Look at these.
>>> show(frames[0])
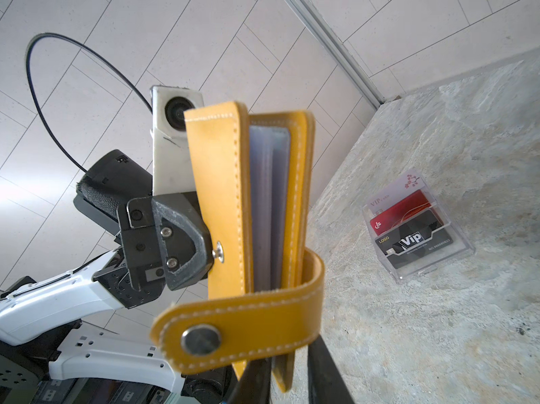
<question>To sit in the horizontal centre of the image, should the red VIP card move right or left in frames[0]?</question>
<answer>left</answer>
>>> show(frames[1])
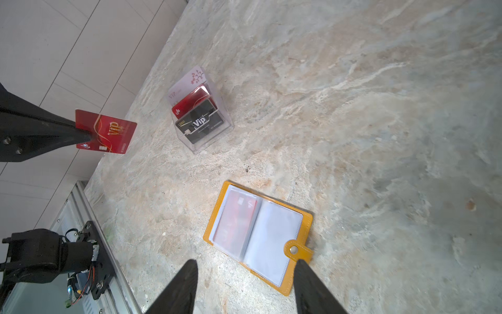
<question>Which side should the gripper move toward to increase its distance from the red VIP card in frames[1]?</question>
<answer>right</answer>
